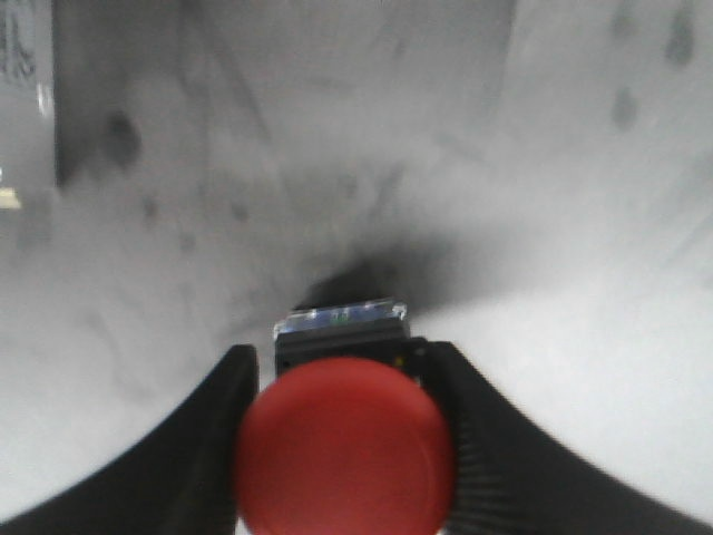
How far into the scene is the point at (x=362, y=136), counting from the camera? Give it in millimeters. Around 172 mm.
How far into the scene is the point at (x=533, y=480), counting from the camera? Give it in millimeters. Around 71 mm.
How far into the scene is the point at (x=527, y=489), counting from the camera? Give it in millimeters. Around 68 mm.
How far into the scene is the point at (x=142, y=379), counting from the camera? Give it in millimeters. Around 178 mm.
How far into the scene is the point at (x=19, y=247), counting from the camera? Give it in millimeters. Around 176 mm.
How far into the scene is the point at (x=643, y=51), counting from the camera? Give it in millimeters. Around 169 mm.
